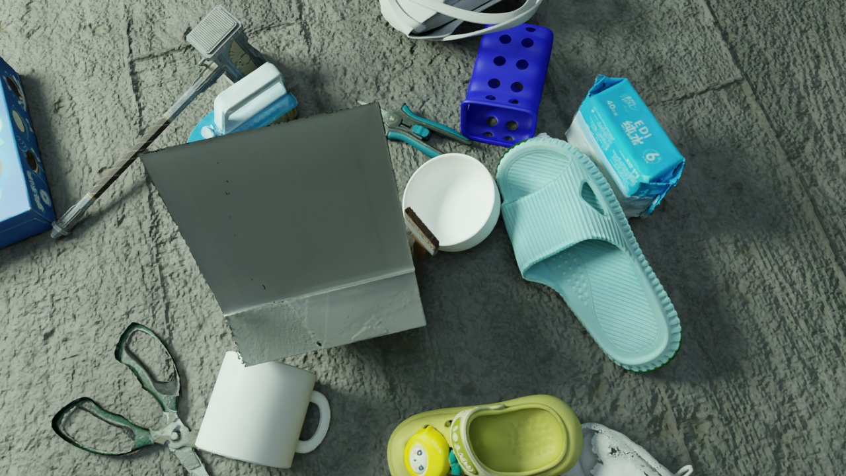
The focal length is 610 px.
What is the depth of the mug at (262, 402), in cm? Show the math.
Edges: (210, 396), (327, 430)
Physical span ≈ 12.0 cm
Span in pixels = √((327 − 210)² + (430 − 396)²) = 122 px
Depth = focal length × physical span / span in pixels = 610 × 12.0 / 122 = 60.0 cm
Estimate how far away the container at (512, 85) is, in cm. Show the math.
Edges: (523, 23), (499, 145)
Physical span ≈ 14.2 cm
Span in pixels = √((523 − 499)² + (145 − 23)²) = 124 px
Depth = focal length × physical span / span in pixels = 610 × 14.2 / 124 = 69.9 cm
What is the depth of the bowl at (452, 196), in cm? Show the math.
Edges: (452, 153), (452, 252)
Physical span ≈ 10.8 cm
Span in pixels = 252 − 153 = 99 px
Depth = focal length × physical span / span in pixels = 610 × 10.8 / 99 = 66.5 cm
